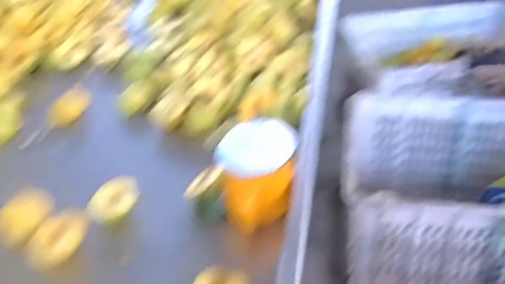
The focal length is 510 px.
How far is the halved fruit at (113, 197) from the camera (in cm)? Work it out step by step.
Edge pixels: (92, 219), (136, 180)
True size ≈ 7.7 cm
Apparent size = √((136 − 92)² + (219 − 180)²) = 59 px
Distance from the camera = focal length × true size / apparent size = 510 × 7.7 / 59 = 66.6 cm
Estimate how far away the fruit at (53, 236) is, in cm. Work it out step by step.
Edge pixels: (82, 211), (32, 267)
True size ≈ 9.0 cm
Apparent size = √((82 − 32)² + (267 − 211)²) = 75 px
Distance from the camera = focal length × true size / apparent size = 510 × 9.0 / 75 = 61.2 cm
